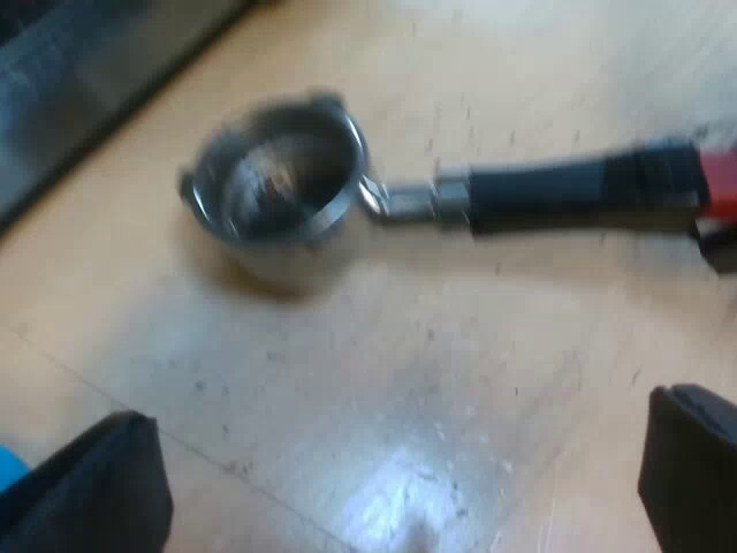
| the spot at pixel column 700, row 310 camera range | 0.275 m. |
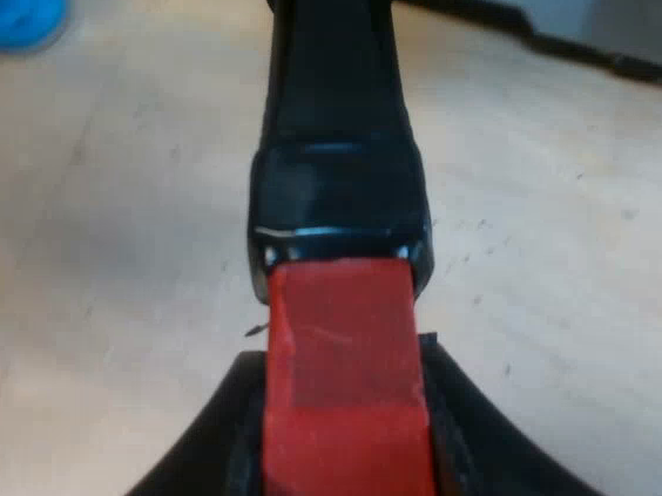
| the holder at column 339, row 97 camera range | 0.118 m. |
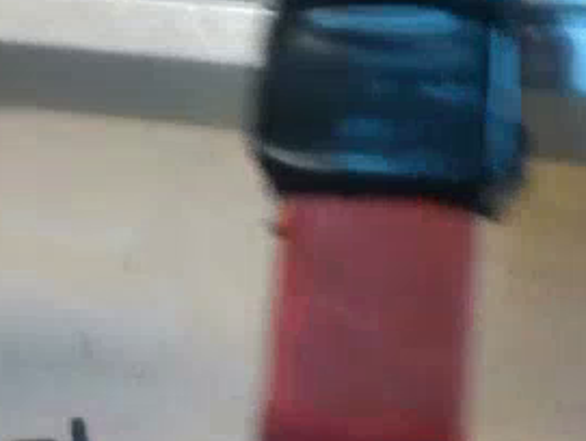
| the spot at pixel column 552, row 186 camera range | 0.281 m. |
